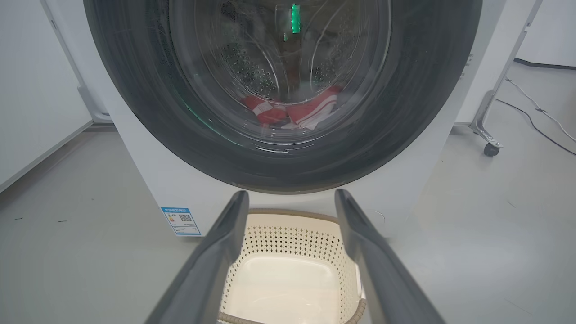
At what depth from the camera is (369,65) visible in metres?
0.300

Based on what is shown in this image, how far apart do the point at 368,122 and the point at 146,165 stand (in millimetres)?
381

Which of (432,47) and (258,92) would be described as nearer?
(432,47)

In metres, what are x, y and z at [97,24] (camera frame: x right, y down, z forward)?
(-0.213, -0.165, 0.232)

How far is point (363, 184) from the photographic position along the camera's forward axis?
417 millimetres

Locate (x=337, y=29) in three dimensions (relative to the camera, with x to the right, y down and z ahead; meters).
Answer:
(0.066, -0.193, 0.295)

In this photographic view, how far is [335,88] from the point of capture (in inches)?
13.38

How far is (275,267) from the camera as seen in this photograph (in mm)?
484

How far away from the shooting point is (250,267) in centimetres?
48.1

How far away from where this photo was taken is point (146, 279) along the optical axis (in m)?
0.437

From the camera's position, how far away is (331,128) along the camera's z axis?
13.73 inches

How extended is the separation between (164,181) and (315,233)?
12.26 inches

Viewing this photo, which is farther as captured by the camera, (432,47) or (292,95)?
(292,95)

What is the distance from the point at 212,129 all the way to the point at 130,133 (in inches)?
5.30

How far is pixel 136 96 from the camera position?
0.284 meters

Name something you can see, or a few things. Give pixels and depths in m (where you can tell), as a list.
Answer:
- wheeled metal leg [490,148]: 0.893 m
- door [292,194]
- floor cable [540,112]

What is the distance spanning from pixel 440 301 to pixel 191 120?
0.638 meters
